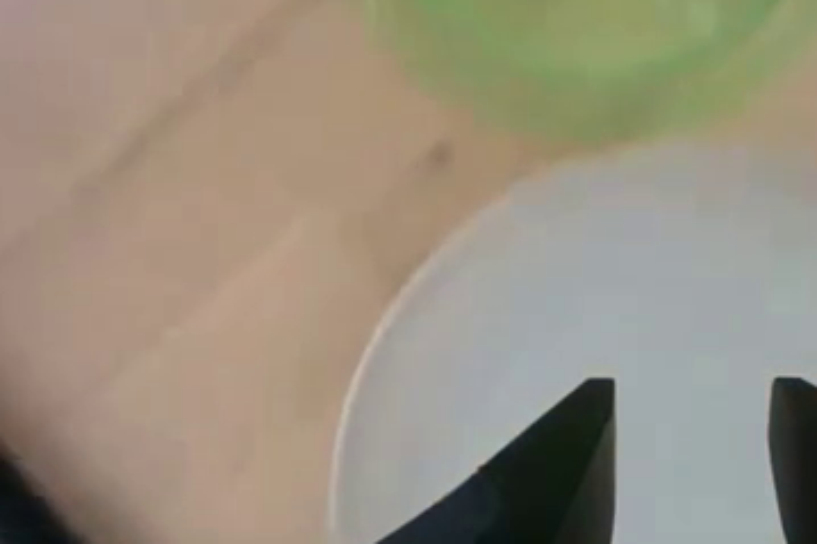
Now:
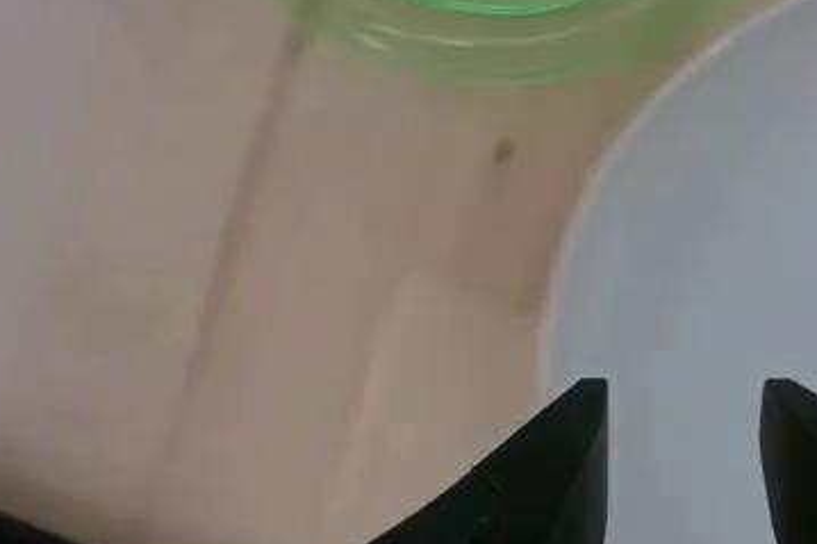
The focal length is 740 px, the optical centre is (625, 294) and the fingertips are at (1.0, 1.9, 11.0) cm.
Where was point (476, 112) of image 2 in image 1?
[431, 115]
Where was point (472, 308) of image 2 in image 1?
[346, 265]
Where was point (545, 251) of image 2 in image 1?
[430, 248]
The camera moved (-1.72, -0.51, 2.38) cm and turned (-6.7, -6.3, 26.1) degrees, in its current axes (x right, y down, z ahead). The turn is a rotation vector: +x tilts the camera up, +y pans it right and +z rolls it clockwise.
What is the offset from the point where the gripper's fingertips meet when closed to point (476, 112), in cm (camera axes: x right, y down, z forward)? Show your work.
Match in image 1: (431, 115)
Lens distortion: small
Corrected for the turn = (431, 115) rotated by (6.7, 6.3, -26.1) degrees = (431, 117)
Shift in x = 431 - 476 = -45 px
Pixels from centre = 431 - 625 = -194 px
Depth = (focal length * move right - pixels from centre * move ahead) / shift = (740 * (-1.72) - (-194) * 2.38) / (-45) = (-1272.8 - (-461.72)) / (-45) = -811.08 / (-45) = 18.0 cm
Right of the camera = (x - centre x) * depth / focal length = (476 - 625) * 18.0 / 740 = -3.6 cm
Down from the camera = (y - centre y) * depth / focal length = (112 - 294) * 18.0 / 740 = -4.4 cm
Offset = (right, down, depth) - fingertips = (-3.6, -4.4, 18.0) - (1.0, 1.9, 11.0) = (-4.6, -6.3, 7.0) cm
Between the fingers? no
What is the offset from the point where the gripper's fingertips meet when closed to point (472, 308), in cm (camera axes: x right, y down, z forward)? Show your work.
Match in image 1: (346, 265)
Lens distortion: small
Corrected for the turn = (346, 265) rotated by (6.7, 6.3, -26.1) degrees = (429, 287)
Shift in x = 429 - 472 = -43 px
Pixels from centre = 429 - 625 = -196 px
Depth = (focal length * move right - pixels from centre * move ahead) / shift = (740 * (-1.72) - (-196) * 2.38) / (-43) = (-1272.8 - (-466.48)) / (-43) = -806.32 / (-43) = 18.8 cm
Right of the camera = (x - centre x) * depth / focal length = (472 - 625) * 18.8 / 740 = -3.9 cm
Down from the camera = (y - centre y) * depth / focal length = (308 - 294) * 18.8 / 740 = 0.4 cm
Offset = (right, down, depth) - fingertips = (-3.9, 0.4, 18.8) - (1.0, 1.9, 11.0) = (-4.9, -1.5, 7.8) cm
Between the fingers? no
